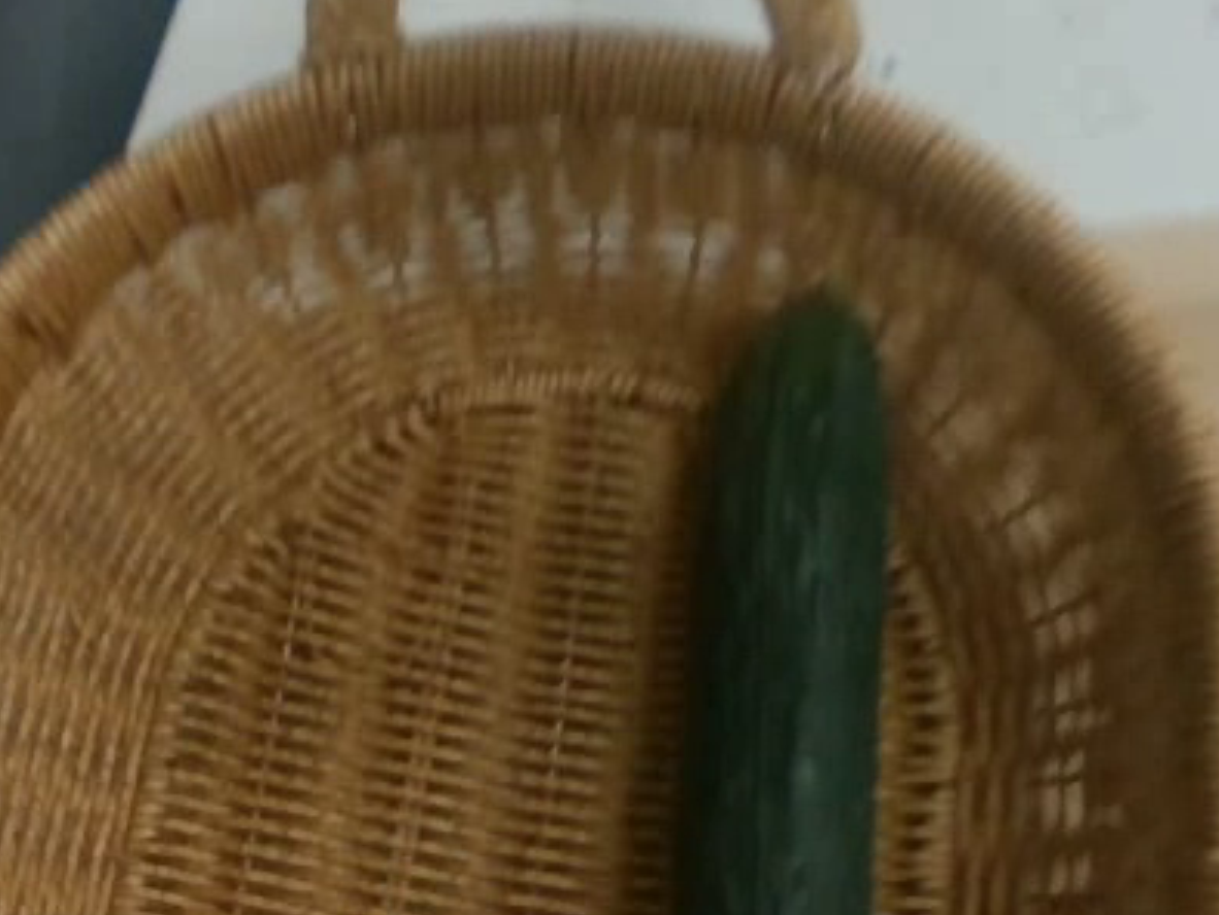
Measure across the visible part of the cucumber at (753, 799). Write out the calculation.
True size ≈ 3.6 cm
Edge pixels: (681, 797), (875, 804)
Size in pixels = √((875 - 681)² + (804 - 797)²) = 194 px
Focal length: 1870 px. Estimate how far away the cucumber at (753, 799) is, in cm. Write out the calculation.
Distance from the camera = focal length × true size / size in pixels = 1870 × 3.6 / 194 = 34.7 cm
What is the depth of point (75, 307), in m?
0.38
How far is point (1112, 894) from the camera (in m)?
0.34
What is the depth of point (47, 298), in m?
0.38
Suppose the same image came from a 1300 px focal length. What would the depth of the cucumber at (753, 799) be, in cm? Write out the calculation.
Distance from the camera = focal length × true size / size in pixels = 1300 × 3.6 / 194 = 24.1 cm
